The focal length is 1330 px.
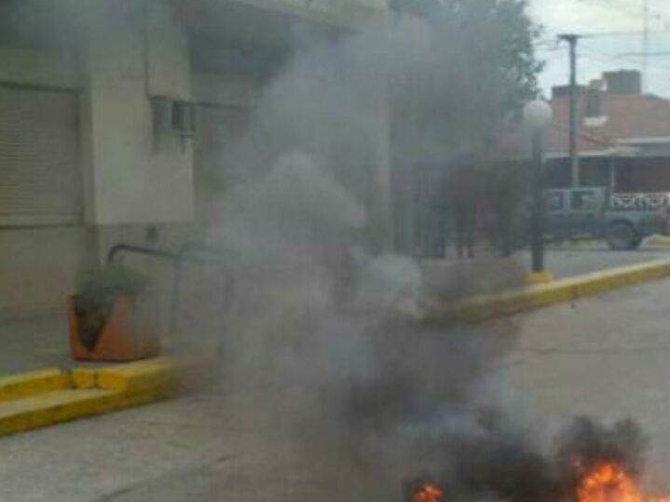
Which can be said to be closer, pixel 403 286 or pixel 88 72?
pixel 403 286

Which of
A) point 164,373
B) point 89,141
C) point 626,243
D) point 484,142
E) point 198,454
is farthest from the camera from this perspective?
point 626,243

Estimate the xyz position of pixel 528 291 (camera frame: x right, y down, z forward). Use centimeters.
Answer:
(126, 27, 858)

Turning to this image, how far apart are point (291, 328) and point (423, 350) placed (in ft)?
3.03

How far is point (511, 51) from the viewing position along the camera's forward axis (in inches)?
187

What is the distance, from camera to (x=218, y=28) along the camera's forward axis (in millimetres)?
8538

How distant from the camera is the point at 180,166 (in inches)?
356

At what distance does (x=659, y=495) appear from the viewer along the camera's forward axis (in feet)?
17.0

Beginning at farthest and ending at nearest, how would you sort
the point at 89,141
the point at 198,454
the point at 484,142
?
the point at 89,141
the point at 198,454
the point at 484,142

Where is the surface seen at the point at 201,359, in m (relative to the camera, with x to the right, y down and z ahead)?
(-0.82, 0.67, 8.20)

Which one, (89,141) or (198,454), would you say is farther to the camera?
(89,141)

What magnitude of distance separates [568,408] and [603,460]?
2.76m

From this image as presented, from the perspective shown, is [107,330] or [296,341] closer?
[296,341]

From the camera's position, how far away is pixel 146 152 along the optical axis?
1279 cm

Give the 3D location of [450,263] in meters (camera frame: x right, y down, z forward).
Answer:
(0.45, 0.05, 5.16)

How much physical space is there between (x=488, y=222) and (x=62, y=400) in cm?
424

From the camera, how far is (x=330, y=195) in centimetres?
542

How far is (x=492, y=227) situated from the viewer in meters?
4.69

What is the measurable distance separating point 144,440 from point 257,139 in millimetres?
2372

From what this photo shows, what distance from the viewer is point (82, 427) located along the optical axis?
788cm

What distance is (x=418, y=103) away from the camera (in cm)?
493

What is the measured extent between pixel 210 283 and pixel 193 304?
3.81 ft

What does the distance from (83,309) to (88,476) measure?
2.59 metres
